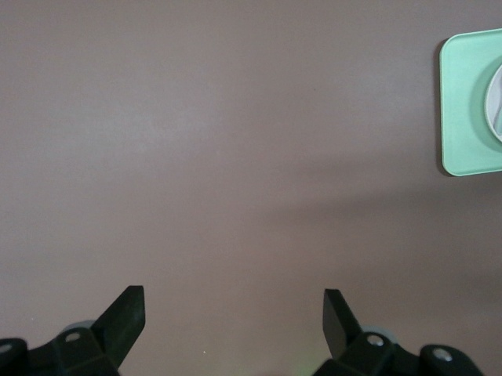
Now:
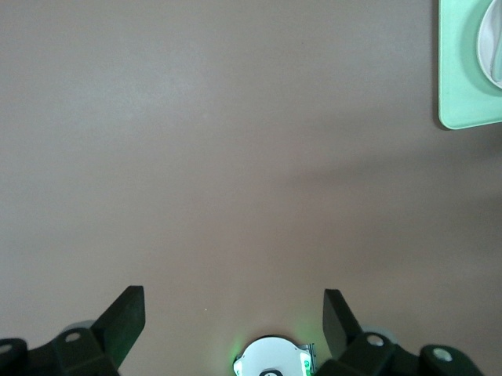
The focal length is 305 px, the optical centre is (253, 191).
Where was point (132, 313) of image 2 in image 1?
on the gripper
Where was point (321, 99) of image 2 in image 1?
[331, 141]
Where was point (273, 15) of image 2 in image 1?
[288, 63]
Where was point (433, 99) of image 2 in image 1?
[436, 146]
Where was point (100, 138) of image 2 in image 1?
[112, 169]
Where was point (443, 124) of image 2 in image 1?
[446, 170]
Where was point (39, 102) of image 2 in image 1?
[55, 131]
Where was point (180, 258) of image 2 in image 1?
[182, 295]
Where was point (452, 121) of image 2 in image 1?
[454, 168]
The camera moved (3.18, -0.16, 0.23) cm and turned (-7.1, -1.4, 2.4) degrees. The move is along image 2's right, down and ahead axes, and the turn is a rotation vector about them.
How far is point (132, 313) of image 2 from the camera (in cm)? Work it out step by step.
Match in image 1: it moves with the camera, so can't triangulate
Depth ≈ 13.8 cm
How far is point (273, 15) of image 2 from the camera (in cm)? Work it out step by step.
Match in image 1: (288, 63)
Lens distortion: small
Without the rotation = (288, 63) rotated by (7.1, 1.4, -2.4) degrees = (291, 14)
Shift in x = 291 - 273 = 18 px
Pixels from centre = 291 - 253 = 38 px
Depth = (focal length × move right - pixels from centre × move ahead) / shift = (305 × 3.18 - 38 × 0.23) / 18 = (969.9 - 8.74) / 18 = 961.16 / 18 = 53.4 cm
